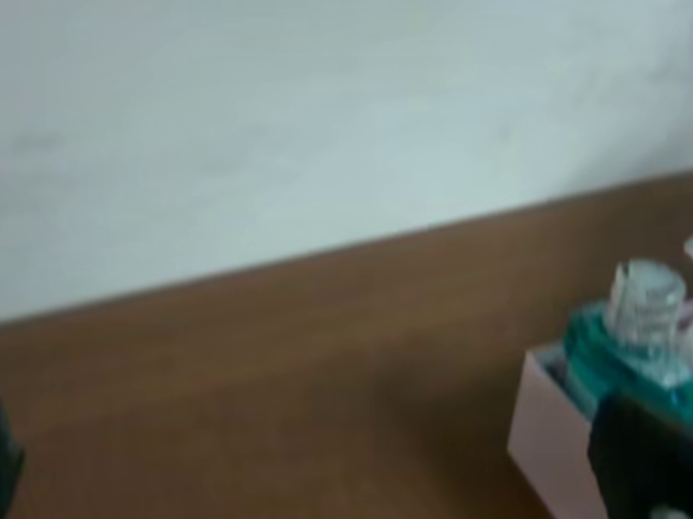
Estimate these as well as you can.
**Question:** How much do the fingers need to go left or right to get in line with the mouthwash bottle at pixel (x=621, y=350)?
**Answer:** Taken left-right from the claw, the mouthwash bottle at pixel (x=621, y=350) is located 16.3 centimetres to the right.

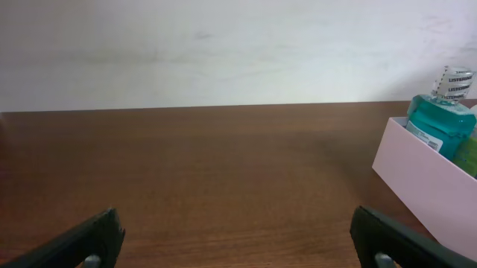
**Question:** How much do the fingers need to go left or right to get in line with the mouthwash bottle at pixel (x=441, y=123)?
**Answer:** Taken left-right from the claw, the mouthwash bottle at pixel (x=441, y=123) is located 24.1 centimetres to the right.

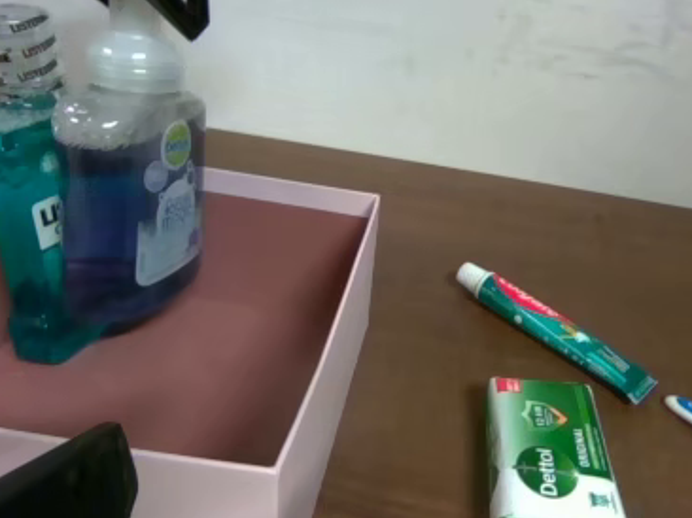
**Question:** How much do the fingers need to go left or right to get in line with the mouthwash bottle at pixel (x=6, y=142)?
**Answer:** Taken left-right from the claw, the mouthwash bottle at pixel (x=6, y=142) is located 18.2 centimetres to the left.

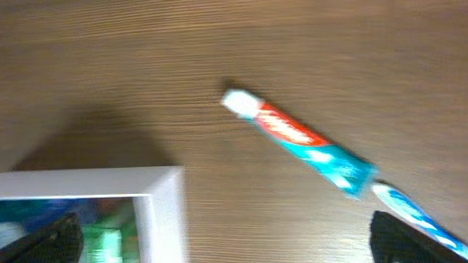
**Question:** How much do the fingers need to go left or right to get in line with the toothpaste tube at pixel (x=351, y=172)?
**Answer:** Taken left-right from the claw, the toothpaste tube at pixel (x=351, y=172) is located 11.4 centimetres to the right.

